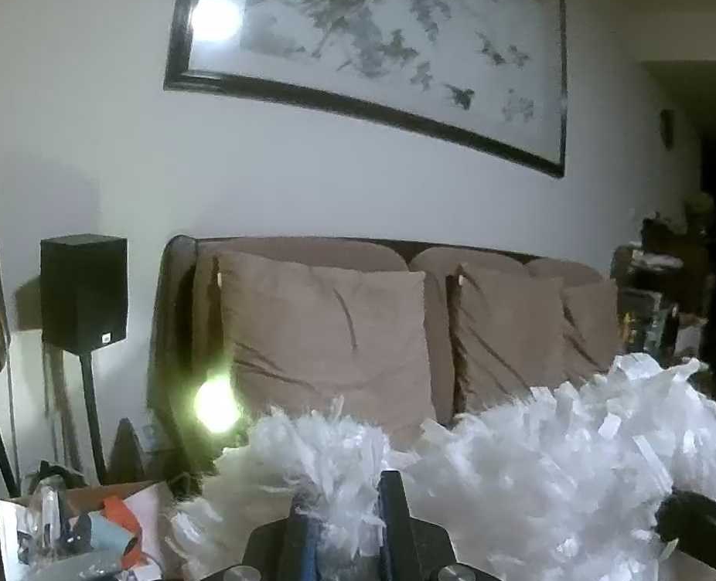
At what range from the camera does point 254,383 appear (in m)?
0.91

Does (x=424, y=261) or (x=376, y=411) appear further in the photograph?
(x=424, y=261)

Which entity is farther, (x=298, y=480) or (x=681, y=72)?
(x=681, y=72)

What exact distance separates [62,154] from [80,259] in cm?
32.8

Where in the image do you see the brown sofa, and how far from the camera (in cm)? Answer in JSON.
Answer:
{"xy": [335, 331], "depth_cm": 105.0}

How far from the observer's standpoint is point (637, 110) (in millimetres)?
2504

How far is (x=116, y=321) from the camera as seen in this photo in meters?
0.90

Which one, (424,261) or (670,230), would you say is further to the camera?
(670,230)

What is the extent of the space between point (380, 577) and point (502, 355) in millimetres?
1361

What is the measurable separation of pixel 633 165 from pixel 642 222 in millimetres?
395

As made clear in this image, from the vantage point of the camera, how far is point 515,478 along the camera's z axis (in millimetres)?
102

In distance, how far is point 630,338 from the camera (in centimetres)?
202.1

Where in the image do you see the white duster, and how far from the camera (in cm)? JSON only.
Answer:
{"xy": [544, 486], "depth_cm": 10.1}

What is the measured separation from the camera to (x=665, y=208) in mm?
2964

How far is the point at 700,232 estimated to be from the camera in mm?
3007

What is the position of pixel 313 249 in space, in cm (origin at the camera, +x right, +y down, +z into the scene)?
(-10.9, -10.2, 117.7)

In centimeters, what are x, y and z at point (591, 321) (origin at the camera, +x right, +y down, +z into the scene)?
(90.3, 9.2, 168.4)

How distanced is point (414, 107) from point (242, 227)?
0.70m

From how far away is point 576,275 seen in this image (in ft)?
5.98
